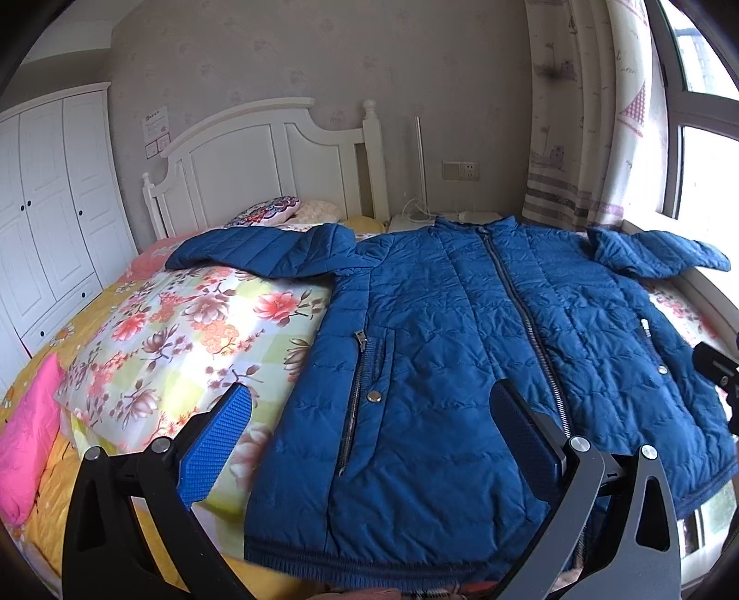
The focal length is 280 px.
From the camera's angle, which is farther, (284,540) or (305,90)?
(305,90)

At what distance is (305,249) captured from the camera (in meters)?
0.50

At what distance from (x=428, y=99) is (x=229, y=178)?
1.02m

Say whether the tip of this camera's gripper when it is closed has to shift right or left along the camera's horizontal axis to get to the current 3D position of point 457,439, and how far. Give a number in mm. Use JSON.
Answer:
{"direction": "right", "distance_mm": 69}

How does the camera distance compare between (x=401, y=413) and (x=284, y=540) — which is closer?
(x=284, y=540)

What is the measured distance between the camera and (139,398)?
24.4cm

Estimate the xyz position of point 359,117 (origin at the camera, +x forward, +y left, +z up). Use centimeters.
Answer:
(106.0, 5.1, 82.8)

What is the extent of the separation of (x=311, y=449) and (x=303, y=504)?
0.05 m

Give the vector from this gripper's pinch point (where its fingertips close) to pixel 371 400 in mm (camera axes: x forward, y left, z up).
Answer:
(123, -1, -53)

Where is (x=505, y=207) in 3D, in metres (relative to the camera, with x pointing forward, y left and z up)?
(1.205, -0.644, 0.471)

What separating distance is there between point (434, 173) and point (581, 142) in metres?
0.68

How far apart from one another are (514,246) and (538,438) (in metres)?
0.50

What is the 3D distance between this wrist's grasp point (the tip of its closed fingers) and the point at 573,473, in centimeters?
9.6

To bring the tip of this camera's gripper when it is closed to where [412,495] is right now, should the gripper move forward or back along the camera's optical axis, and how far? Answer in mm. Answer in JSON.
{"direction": "forward", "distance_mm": 38}

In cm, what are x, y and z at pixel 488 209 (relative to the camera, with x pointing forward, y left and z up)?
(122.5, -55.7, 45.4)

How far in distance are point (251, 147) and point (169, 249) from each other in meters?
0.64

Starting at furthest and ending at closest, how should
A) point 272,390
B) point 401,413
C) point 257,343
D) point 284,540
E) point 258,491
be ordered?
point 257,343, point 272,390, point 401,413, point 258,491, point 284,540

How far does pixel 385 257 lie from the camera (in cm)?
49.7

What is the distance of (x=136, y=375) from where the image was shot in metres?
0.27

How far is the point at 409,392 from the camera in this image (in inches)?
10.07

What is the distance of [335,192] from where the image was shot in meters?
1.23

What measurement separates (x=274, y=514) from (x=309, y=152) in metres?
1.31

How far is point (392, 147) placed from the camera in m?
1.13

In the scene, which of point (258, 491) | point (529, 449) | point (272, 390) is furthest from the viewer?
point (272, 390)

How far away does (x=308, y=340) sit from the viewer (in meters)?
0.35

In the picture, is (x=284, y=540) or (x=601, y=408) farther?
(x=601, y=408)

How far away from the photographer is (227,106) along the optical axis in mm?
1035
